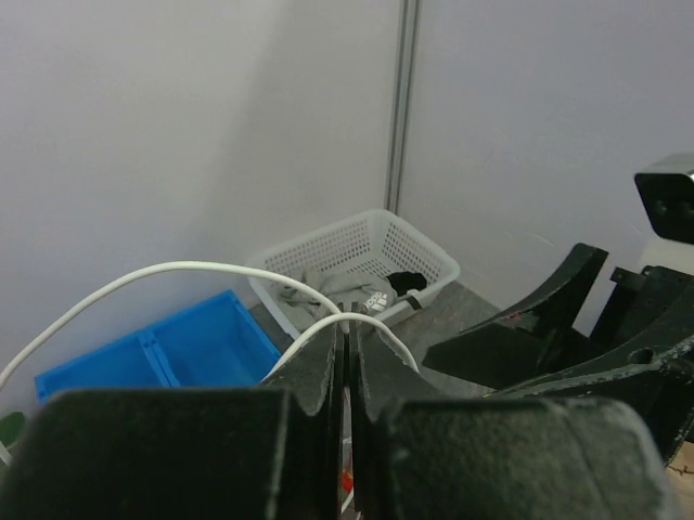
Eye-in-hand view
In this picture, how far from the camera is the spot at pixel (312,485)? No need to be exact. Tell me briefly.
Answer:
Estimated at 6 cm.
Work out how far the spot at pixel (260,54) is from the camera's viewpoint. No need to be exact. Tell me briefly.
Answer:
Around 63 cm.
What depth does the camera see the spot at pixel (374,307) at? No need to be exact. Tell me briefly.
Answer:
Estimated at 74 cm.
Let me know the depth of the spot at pixel (162,499). No need to be exact. Tell me briefly.
Answer:
3 cm, roughly.
